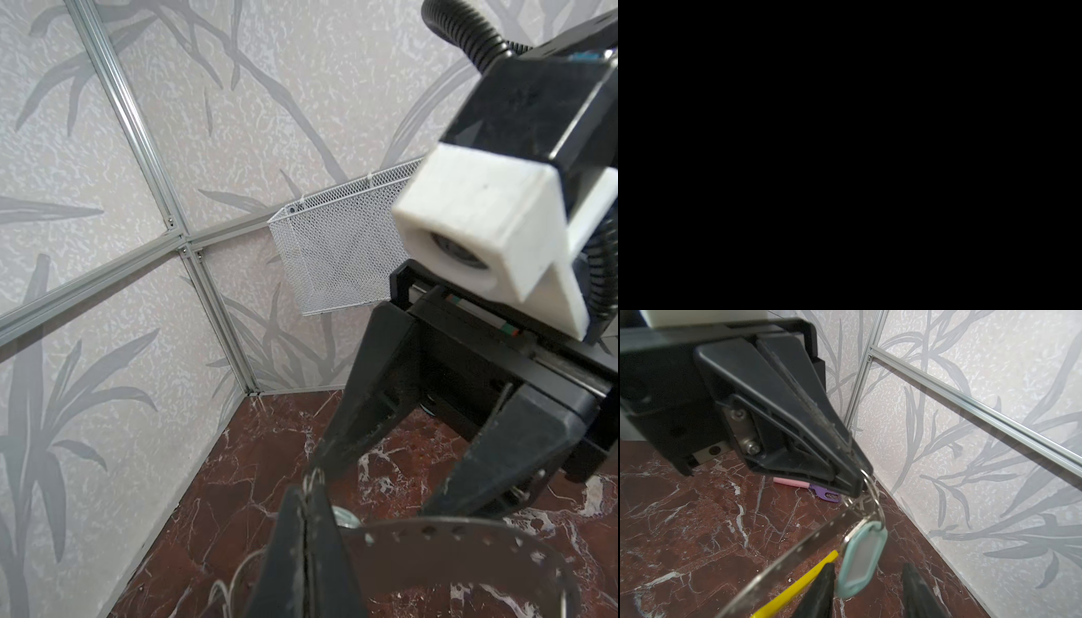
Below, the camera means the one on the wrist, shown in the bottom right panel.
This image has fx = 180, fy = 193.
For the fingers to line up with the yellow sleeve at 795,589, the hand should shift 0.036 metres left.
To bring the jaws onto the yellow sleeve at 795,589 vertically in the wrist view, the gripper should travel 0.006 metres down.
